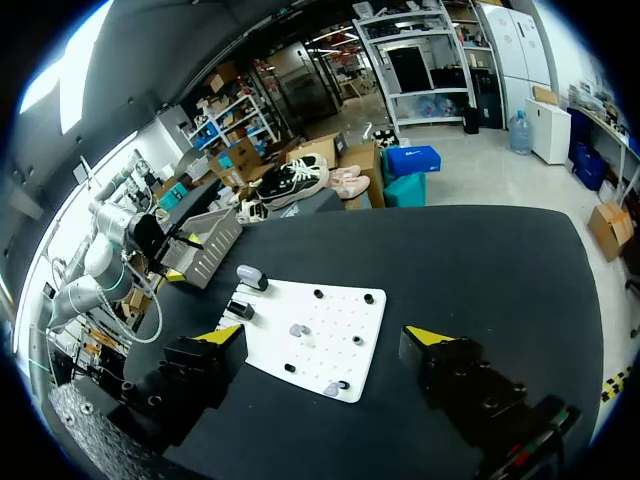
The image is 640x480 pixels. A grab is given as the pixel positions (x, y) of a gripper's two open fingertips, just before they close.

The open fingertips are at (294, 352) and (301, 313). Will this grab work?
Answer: Yes

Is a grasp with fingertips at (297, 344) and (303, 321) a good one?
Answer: Yes

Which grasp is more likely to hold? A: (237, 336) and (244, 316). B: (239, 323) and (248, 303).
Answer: B

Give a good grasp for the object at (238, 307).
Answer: [[238, 324], [248, 300]]

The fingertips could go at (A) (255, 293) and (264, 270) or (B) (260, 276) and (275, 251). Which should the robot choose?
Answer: A

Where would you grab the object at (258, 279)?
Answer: [[248, 292], [261, 268]]

